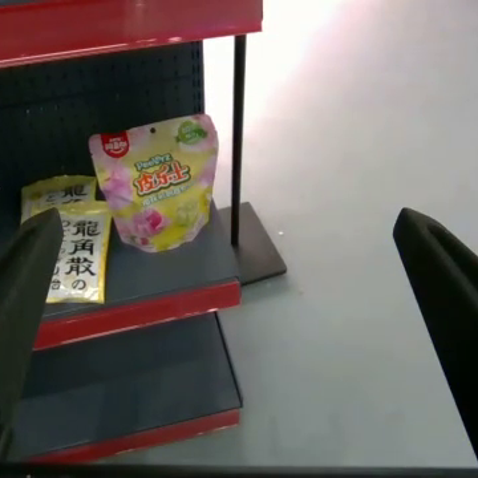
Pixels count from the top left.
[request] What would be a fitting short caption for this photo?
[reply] Candy pouches on a store shelf
[request] In the real world, how wide is the snack bags @ (154, 179)? Answer in millimeters. Answer in a sentence.
[reply] From the image, the width of the snack bags @ (154, 179) is estimated at 160 millimeters.
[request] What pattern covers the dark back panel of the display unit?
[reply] rows of small holes
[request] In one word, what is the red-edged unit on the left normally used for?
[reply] Display
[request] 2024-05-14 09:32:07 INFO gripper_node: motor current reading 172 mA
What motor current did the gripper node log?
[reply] The gripper node logged a motor current of 172 mA.
